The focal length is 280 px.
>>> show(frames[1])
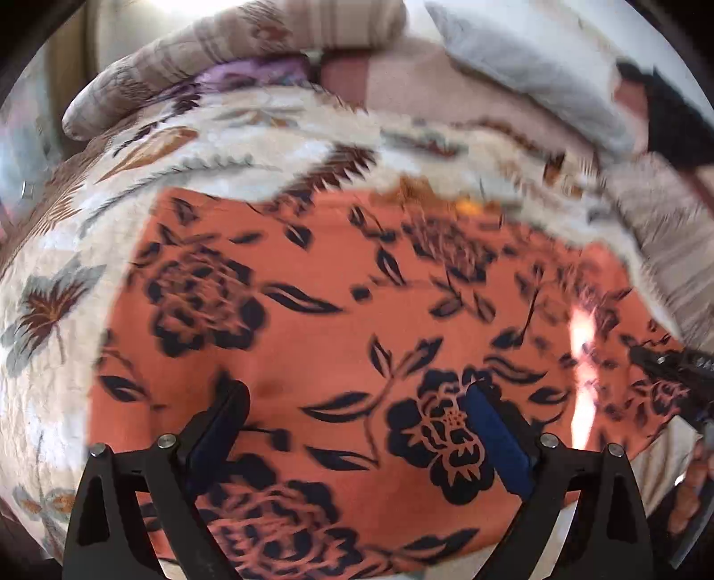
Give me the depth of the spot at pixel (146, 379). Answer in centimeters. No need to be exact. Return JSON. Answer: {"value_cm": 10}
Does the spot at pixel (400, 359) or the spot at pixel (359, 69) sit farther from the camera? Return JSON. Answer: {"value": "spot at pixel (359, 69)"}
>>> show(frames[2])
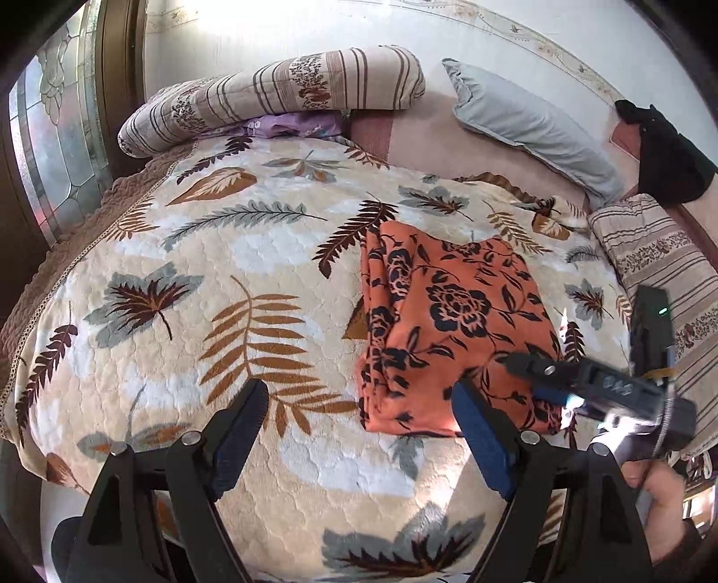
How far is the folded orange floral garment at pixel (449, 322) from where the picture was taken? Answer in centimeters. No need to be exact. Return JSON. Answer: {"value_cm": 25}
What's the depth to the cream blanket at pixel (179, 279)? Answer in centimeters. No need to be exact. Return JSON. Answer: {"value_cm": 28}
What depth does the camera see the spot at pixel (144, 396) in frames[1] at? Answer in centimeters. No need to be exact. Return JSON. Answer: {"value_cm": 9}
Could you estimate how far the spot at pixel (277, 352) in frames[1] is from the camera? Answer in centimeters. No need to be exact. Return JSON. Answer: {"value_cm": 13}
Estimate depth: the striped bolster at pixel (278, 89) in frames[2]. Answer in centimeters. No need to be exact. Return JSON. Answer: {"value_cm": 40}
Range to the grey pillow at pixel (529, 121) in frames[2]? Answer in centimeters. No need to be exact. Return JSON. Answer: {"value_cm": 44}
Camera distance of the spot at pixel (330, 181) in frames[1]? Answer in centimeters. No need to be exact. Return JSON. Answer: {"value_cm": 26}
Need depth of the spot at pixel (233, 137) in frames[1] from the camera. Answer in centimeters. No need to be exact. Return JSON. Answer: {"value_cm": 29}
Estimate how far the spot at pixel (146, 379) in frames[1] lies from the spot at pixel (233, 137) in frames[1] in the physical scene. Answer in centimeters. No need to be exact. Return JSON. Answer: {"value_cm": 33}
